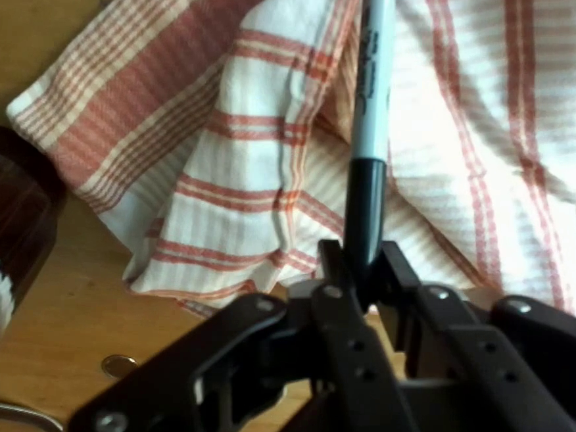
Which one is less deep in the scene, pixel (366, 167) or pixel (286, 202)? pixel (366, 167)
